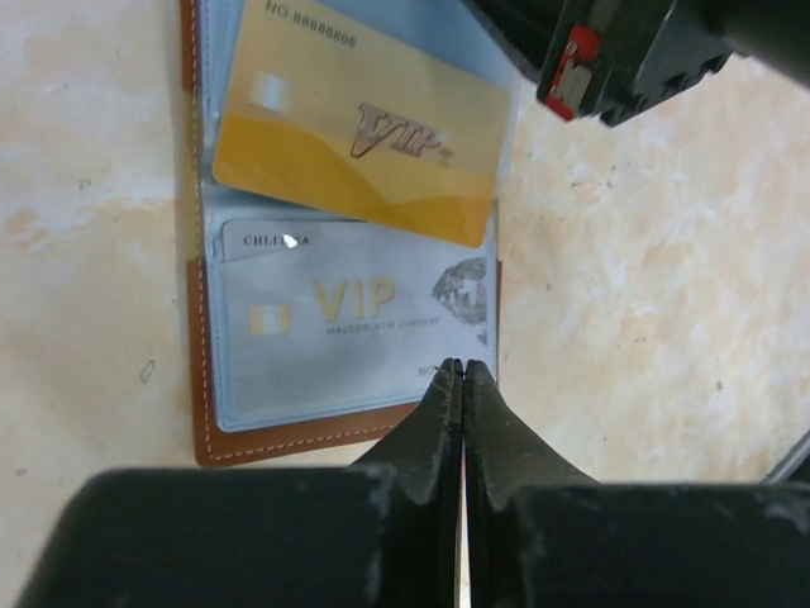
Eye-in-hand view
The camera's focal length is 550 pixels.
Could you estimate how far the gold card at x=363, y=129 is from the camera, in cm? 16.4cm.
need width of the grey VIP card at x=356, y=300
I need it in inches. 2.4in.
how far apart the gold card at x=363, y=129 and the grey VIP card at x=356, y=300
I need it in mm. 52mm.
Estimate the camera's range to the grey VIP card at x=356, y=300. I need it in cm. 17.3cm.
